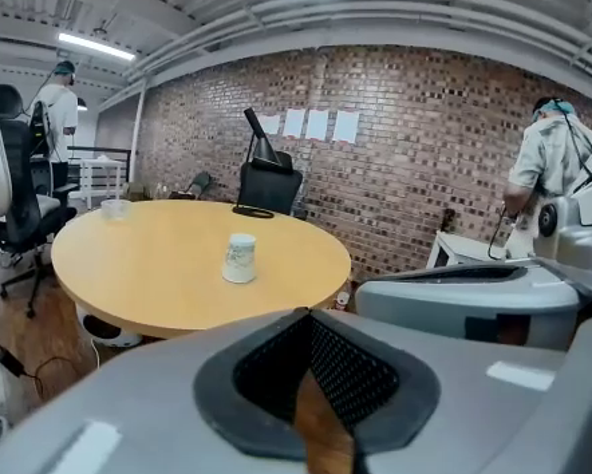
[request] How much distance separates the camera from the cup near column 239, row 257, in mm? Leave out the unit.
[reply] 421
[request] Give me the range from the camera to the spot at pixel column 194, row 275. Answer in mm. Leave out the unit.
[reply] 419
